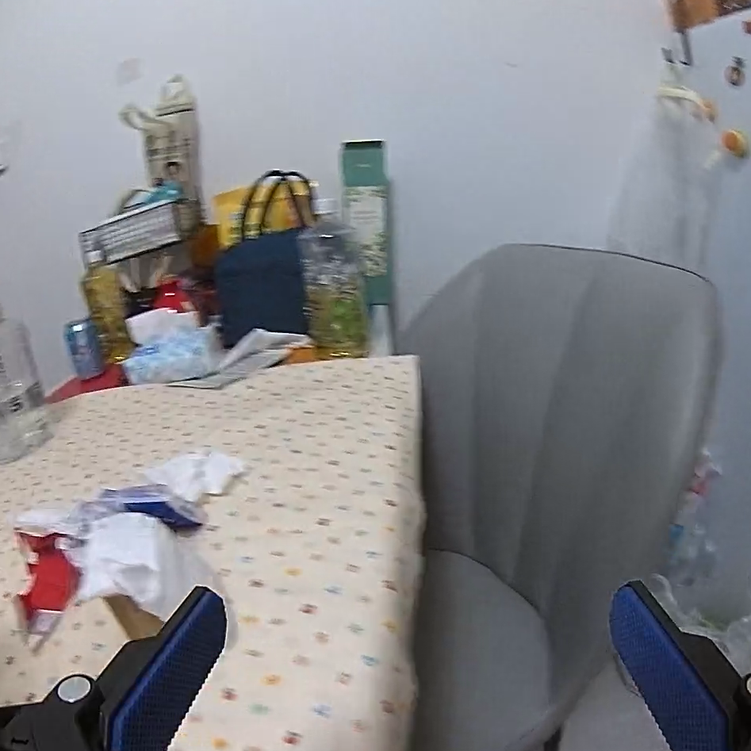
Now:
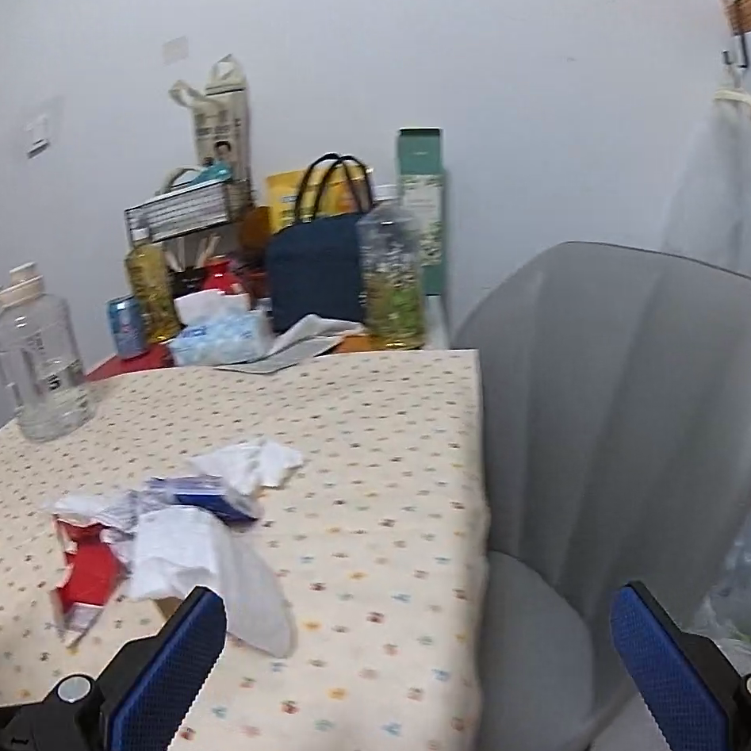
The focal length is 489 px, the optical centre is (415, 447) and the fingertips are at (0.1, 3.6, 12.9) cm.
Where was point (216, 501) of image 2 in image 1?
[162, 507]
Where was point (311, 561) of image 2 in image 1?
[251, 560]
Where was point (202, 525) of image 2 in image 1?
[147, 529]
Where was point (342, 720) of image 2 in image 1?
[276, 704]
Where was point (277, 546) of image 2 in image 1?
[220, 548]
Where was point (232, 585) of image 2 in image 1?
[173, 583]
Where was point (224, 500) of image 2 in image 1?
[168, 506]
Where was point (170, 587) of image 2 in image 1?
[115, 584]
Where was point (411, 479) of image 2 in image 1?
[348, 480]
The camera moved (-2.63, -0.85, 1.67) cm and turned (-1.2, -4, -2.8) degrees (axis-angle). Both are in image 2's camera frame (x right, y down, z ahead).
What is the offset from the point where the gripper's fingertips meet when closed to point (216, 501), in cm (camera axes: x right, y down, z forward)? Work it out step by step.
Same point in image 1: (162, 507)
Lens distortion: too large to triangulate
Depth by eye ≈ 31.2 cm
Right of the camera ≈ -13.5 cm
Down from the camera ≈ 3.7 cm
Offset = (right, down, depth) - fingertips = (-13.5, 3.7, 31.2) - (0.1, 3.6, 12.9) = (-13.6, 0.1, 18.3) cm
Would the fingertips close on that exact spot? no
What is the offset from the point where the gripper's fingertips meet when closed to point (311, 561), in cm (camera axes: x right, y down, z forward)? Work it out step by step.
Same point in image 1: (251, 560)
Lens distortion: too large to triangulate
Depth by eye ≈ 31.1 cm
Right of the camera ≈ -6.9 cm
Down from the camera ≈ 7.5 cm
Offset = (right, down, depth) - fingertips = (-6.9, 7.5, 31.1) - (0.1, 3.6, 12.9) = (-7.0, 3.9, 18.2) cm
Would the fingertips close on that exact spot? no
